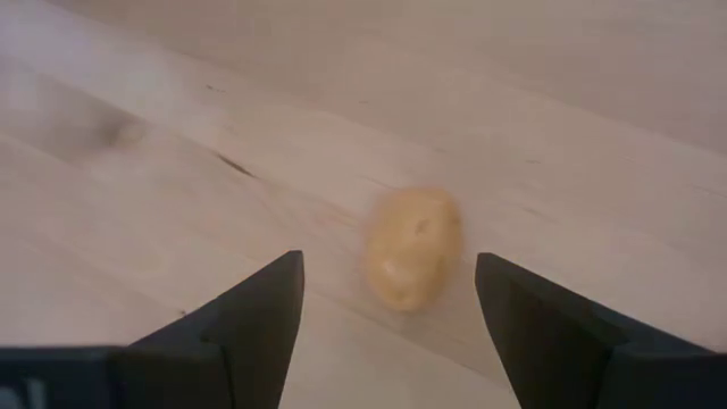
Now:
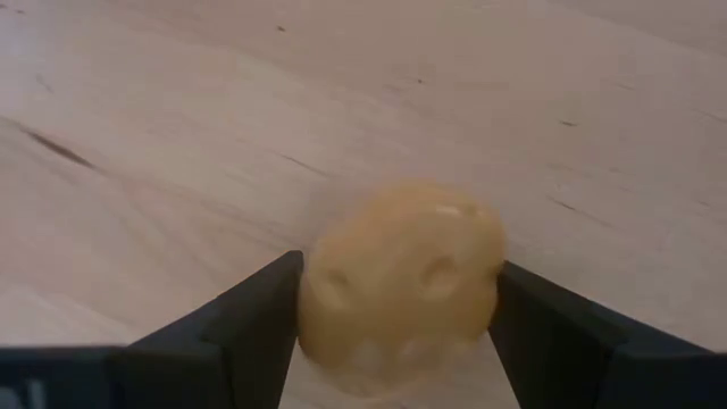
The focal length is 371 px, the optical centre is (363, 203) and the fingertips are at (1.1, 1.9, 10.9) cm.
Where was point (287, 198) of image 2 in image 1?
[363, 198]
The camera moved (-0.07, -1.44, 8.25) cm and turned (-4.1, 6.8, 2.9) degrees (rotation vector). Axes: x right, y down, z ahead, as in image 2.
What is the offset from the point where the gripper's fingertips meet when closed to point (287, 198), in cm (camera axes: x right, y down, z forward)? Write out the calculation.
Match in image 1: (363, 198)
Lens distortion: small
Corrected for the turn = (363, 198) rotated by (4.1, -6.8, -2.9) degrees = (318, 172)
Shift in x = 318 - 287 = 31 px
Pixels from centre = 318 - 363 = -45 px
Depth = (focal length * move right - pixels from centre * move ahead) / shift = (371 * (-0.07) - (-45) * 8.25) / 31 = (-25.97 - (-371.25)) / 31 = 345.28 / 31 = 11.1 cm
Right of the camera = (x - centre x) * depth / focal length = (287 - 363) * 11.1 / 371 = -2.3 cm
Down from the camera = (y - centre y) * depth / focal length = (198 - 203) * 11.1 / 371 = -0.1 cm
Offset = (right, down, depth) - fingertips = (-2.3, -0.1, 11.1) - (1.1, 1.9, 10.9) = (-3.4, -2.0, 0.2) cm
Would the fingertips close on that exact spot? no
